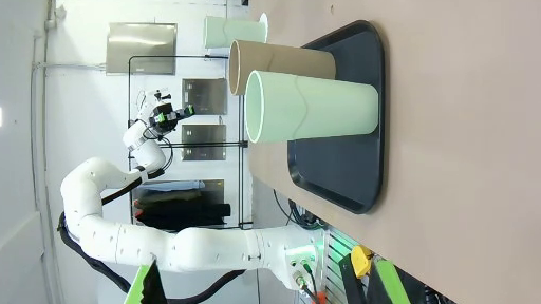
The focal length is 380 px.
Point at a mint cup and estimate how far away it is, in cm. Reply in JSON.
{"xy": [290, 107], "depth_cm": 42.3}
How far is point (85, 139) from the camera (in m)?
4.01
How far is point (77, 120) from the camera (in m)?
3.98
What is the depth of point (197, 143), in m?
4.22
